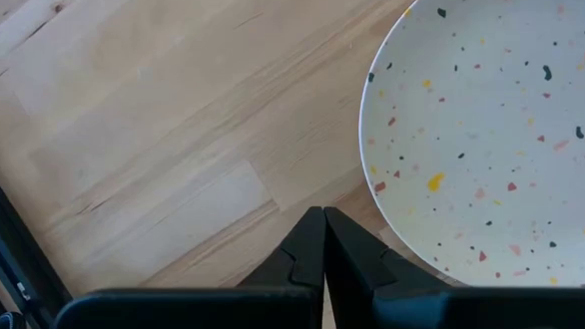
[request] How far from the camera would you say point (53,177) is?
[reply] Around 0.236 m
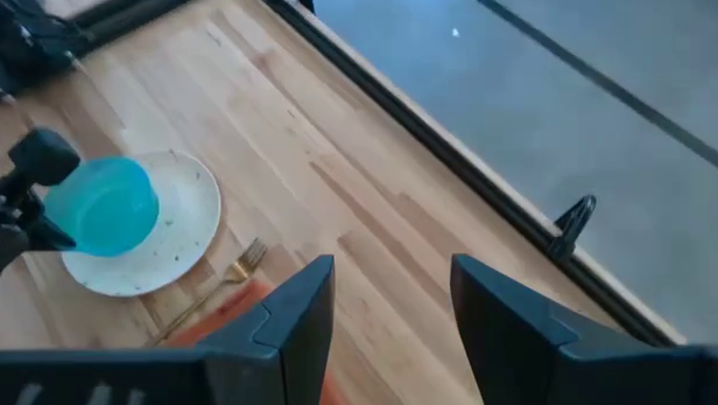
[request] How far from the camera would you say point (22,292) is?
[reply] Around 0.464 m
